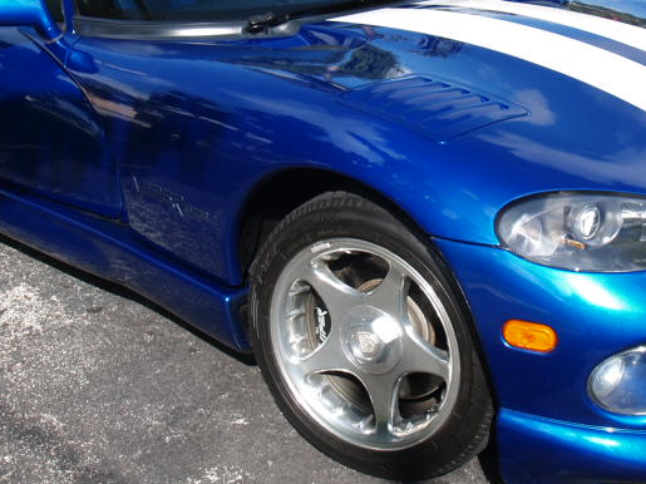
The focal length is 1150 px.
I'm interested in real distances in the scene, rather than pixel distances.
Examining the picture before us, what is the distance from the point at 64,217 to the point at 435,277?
1490 mm

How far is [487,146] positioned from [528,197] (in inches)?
7.3

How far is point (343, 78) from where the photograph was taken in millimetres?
2867

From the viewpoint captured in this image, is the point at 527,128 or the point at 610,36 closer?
the point at 527,128

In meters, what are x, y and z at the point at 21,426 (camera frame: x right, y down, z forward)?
(-0.80, 0.49, 3.17)

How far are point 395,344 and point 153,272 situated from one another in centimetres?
87

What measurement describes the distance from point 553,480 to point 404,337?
0.46 metres

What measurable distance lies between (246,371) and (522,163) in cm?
125

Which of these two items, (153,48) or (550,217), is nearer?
(550,217)

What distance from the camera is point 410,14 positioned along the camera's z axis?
11.4ft

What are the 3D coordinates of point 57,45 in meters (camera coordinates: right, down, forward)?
(-0.80, -0.59, 3.46)

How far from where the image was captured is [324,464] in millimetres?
2922

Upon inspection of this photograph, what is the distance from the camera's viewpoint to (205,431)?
3090 mm

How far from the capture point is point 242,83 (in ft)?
9.64

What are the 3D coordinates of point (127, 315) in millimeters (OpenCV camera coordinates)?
(-629, 234, 3775)

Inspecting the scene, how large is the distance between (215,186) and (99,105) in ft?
1.79

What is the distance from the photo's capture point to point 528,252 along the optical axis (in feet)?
7.71

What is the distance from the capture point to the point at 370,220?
2.57m

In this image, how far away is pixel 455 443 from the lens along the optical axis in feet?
8.49

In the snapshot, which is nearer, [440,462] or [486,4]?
[440,462]

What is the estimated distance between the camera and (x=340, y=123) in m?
2.67
